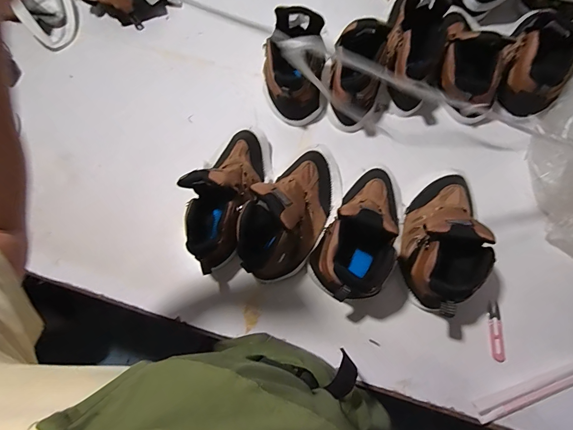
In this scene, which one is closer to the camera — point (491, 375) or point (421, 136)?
point (491, 375)

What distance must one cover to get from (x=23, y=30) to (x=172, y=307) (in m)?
0.80

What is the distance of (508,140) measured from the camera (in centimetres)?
73.5

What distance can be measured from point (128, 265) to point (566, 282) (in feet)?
2.79

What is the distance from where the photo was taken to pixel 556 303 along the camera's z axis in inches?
25.06

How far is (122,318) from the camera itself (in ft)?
2.40

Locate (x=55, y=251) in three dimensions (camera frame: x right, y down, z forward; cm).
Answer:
(-47.0, 7.4, 69.7)

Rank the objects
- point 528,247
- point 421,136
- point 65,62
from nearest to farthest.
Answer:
point 528,247
point 421,136
point 65,62

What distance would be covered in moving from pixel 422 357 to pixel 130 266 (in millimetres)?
585

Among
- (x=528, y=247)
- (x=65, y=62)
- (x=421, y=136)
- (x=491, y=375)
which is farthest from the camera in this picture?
(x=65, y=62)

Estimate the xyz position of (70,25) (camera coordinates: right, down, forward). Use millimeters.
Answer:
(-539, -473, 853)

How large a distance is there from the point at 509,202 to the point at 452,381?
37.5 centimetres

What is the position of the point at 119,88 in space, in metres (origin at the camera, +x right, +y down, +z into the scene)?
(-0.401, -0.305, 0.824)

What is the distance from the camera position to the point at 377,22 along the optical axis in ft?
2.10

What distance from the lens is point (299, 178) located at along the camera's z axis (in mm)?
659

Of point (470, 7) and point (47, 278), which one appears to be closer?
point (47, 278)

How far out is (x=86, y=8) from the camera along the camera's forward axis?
89.0 cm

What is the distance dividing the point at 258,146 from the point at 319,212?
0.647 ft

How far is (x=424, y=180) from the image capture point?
0.72 m

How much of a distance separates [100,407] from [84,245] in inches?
22.40

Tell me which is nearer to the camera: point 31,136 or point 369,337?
point 369,337

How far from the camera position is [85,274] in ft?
2.23

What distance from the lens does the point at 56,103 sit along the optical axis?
81.7 centimetres
